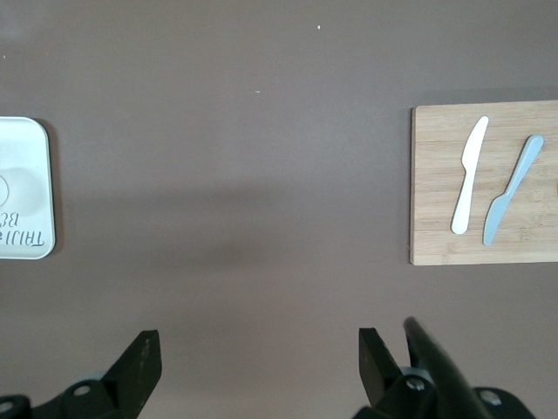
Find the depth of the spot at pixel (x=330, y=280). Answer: Depth: 0.535 m.
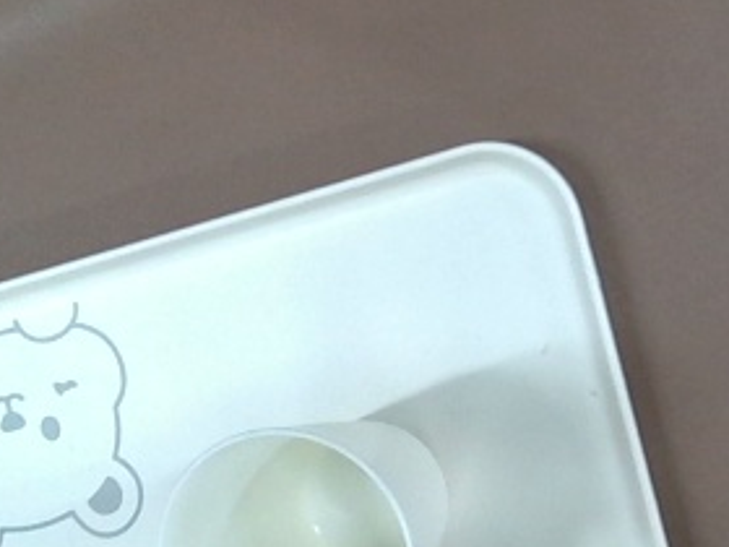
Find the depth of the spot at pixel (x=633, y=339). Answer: Depth: 0.340 m.
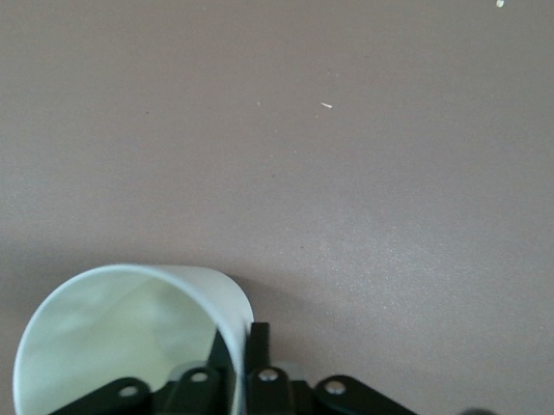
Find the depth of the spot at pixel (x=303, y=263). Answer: Depth: 0.214 m.
